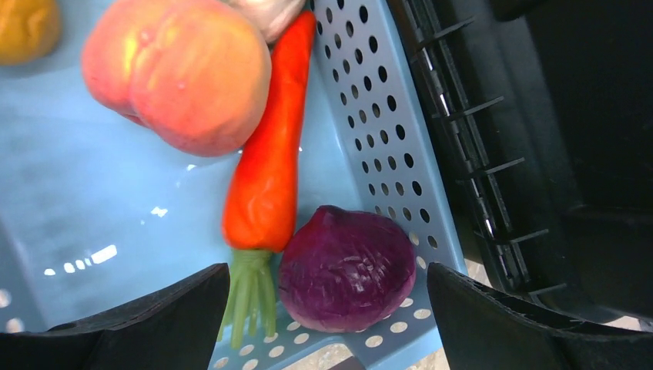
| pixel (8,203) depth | 6.6 in |
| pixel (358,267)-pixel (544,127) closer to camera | pixel (544,127) |
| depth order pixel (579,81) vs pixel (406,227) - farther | pixel (406,227) |
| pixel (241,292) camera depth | 7.4 in |
